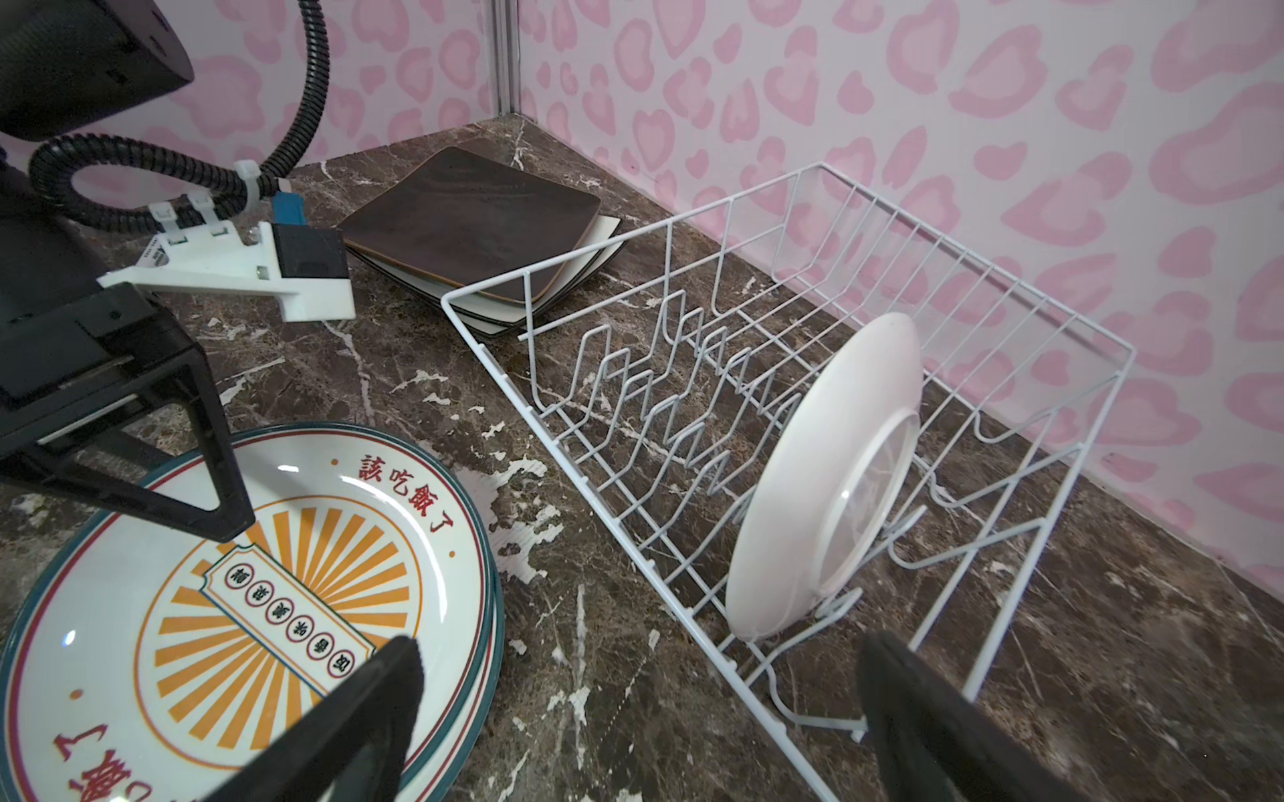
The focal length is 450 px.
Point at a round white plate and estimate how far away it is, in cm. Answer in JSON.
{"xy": [836, 469], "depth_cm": 20.0}
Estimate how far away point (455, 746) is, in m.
0.222
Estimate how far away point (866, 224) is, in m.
0.500
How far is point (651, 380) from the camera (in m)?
0.416
